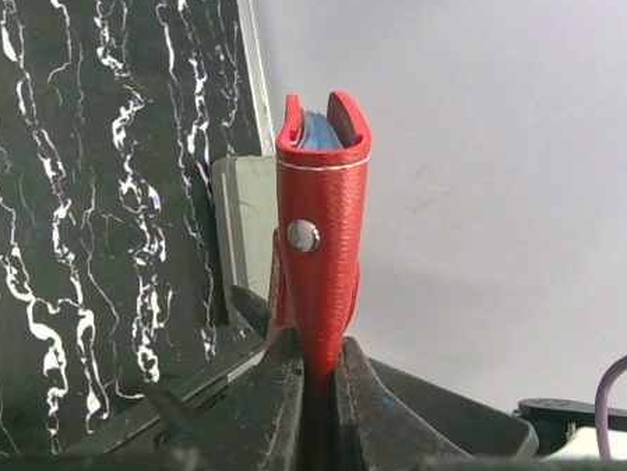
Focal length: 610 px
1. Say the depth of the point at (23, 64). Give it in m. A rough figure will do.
Approximately 0.51 metres.
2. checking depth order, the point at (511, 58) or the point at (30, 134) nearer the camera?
The point at (30, 134).
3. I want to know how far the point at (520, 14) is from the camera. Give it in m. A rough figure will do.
Approximately 0.72 metres.
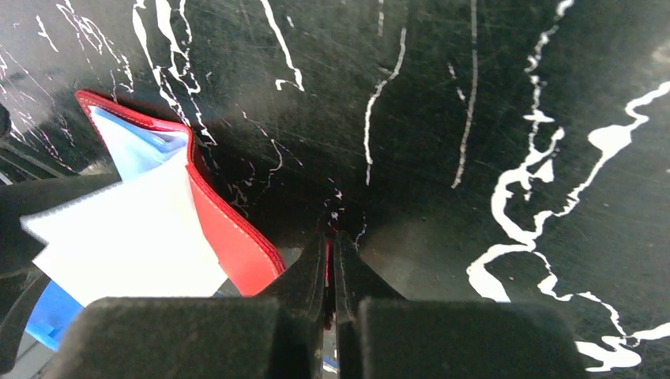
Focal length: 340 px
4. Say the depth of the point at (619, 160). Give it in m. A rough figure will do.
Approximately 0.08 metres.
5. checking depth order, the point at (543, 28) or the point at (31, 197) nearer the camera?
The point at (543, 28).
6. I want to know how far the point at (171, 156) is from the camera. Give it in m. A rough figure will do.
Approximately 0.15 metres.
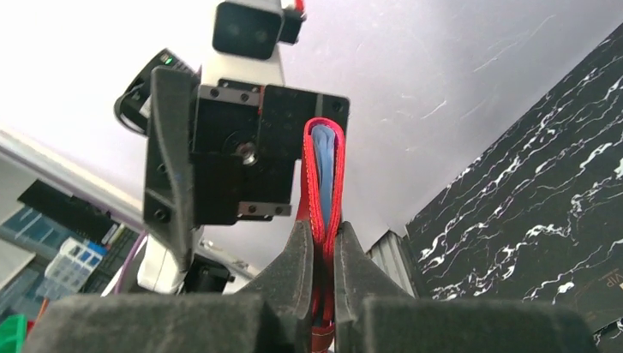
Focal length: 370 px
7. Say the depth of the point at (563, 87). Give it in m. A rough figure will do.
Approximately 0.67 metres.
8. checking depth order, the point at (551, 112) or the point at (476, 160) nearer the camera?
The point at (551, 112).
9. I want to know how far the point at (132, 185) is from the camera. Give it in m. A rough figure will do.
Approximately 0.80 metres.
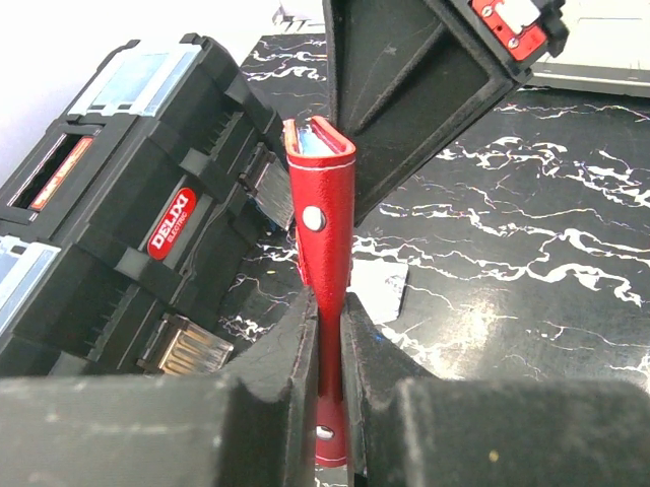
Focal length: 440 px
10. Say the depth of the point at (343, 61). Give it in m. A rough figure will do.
Approximately 0.15 metres.
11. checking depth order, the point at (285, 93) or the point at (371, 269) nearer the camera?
The point at (371, 269).
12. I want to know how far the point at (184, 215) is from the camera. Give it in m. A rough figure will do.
Approximately 0.45 metres.
